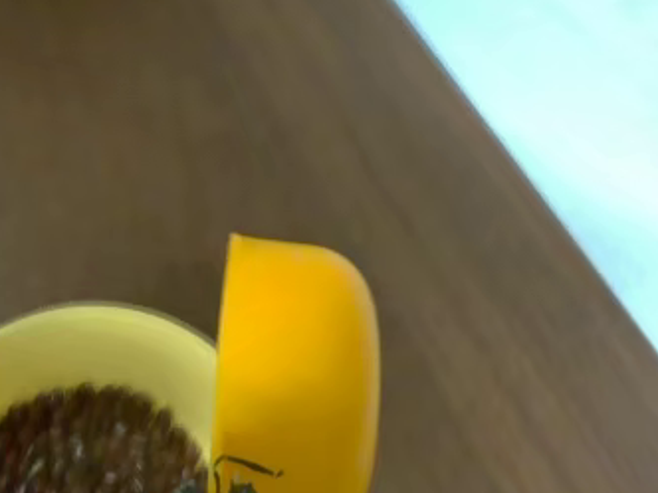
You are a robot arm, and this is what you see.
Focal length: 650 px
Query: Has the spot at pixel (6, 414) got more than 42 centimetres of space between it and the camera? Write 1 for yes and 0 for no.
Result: 0
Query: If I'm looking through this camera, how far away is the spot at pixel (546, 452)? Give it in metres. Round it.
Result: ~0.35 metres
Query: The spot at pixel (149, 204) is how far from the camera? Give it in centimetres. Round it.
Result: ~35 centimetres
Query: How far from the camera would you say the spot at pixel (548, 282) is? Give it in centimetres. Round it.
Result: ~42 centimetres
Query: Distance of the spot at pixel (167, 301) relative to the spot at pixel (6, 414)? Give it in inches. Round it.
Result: ~5 inches
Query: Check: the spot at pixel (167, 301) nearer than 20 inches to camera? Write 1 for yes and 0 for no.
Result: 1
